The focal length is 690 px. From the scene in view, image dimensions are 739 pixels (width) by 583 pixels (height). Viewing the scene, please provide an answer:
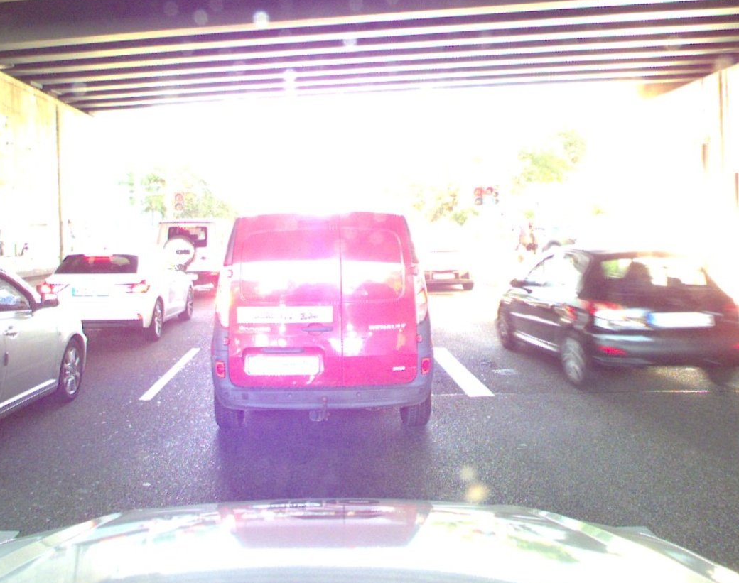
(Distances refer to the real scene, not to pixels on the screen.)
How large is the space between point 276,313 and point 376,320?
76cm

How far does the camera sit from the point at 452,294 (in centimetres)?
1736

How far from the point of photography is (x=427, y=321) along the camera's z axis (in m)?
5.25

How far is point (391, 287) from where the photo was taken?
5.26m

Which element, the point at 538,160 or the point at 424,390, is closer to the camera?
the point at 424,390

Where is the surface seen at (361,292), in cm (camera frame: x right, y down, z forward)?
(-6, 1, 525)

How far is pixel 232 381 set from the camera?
17.1 ft

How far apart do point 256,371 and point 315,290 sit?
0.75 m

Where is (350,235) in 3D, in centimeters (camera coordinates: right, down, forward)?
(-14, -42, 524)

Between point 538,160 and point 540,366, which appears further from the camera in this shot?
point 538,160

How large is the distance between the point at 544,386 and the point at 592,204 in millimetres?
65283

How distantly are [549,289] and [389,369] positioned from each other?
11.2 ft

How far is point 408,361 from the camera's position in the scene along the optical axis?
17.5ft

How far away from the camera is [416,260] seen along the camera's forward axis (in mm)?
5321

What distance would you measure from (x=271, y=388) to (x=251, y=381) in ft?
0.55

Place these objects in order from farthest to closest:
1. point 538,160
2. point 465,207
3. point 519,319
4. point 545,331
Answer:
point 465,207 → point 538,160 → point 519,319 → point 545,331

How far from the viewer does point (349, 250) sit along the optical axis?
521 centimetres

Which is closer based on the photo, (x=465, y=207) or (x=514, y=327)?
(x=514, y=327)

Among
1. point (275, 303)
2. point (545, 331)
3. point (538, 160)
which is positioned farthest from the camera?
point (538, 160)

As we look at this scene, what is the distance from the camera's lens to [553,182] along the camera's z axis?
2883 inches

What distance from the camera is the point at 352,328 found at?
5.22 meters

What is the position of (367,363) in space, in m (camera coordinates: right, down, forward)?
(-0.02, 0.53, 5.24)

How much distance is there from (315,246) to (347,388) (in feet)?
3.56
